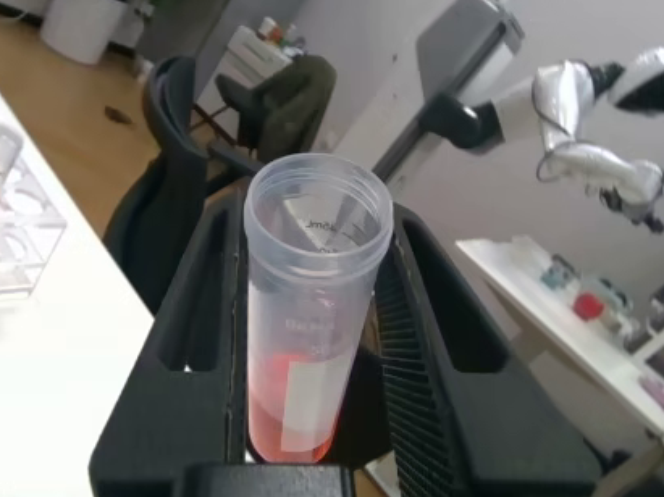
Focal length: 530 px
How far is point (580, 207) from where the picture was taken?
Its depth is about 9 feet.
Point (569, 213) — depth?
9 feet.
Does point (283, 21) or point (634, 246) sit farther from the camera?
Point (283, 21) is deeper.
